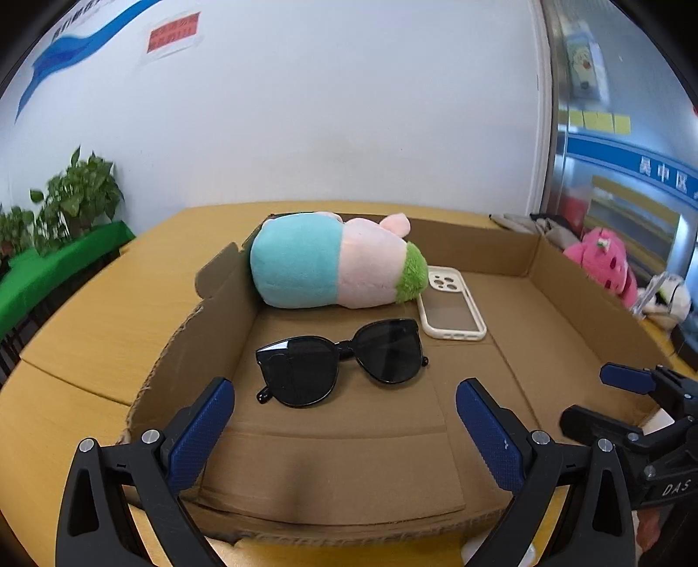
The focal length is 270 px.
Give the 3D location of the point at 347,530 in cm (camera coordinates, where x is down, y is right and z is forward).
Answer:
(13.3, 0.1, 11.2)

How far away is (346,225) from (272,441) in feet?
0.68

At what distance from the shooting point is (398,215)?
28.8 centimetres

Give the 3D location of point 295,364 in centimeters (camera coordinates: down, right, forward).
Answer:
(4.7, -3.6, 19.2)

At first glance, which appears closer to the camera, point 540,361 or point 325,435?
point 325,435

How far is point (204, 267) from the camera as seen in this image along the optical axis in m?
0.18

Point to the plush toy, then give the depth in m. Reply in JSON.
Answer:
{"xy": [331, 261], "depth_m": 0.236}

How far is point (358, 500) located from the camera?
12.9cm

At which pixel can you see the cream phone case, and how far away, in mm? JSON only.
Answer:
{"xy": [449, 305], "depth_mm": 314}

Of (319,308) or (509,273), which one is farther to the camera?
(509,273)

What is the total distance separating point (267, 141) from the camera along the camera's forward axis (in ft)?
2.40

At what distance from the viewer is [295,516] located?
11.8cm

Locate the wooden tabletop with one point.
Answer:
(87, 331)

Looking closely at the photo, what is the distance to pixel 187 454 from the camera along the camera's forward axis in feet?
0.20

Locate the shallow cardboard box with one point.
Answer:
(579, 313)

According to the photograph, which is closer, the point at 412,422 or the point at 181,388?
the point at 181,388

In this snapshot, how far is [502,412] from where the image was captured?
2.96 inches

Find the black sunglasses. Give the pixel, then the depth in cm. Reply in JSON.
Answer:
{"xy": [302, 370], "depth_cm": 19.1}

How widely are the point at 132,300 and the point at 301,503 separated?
1.194 ft

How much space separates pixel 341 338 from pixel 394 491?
15.2 cm

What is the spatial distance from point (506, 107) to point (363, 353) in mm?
1041

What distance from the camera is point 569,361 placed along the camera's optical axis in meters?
0.23
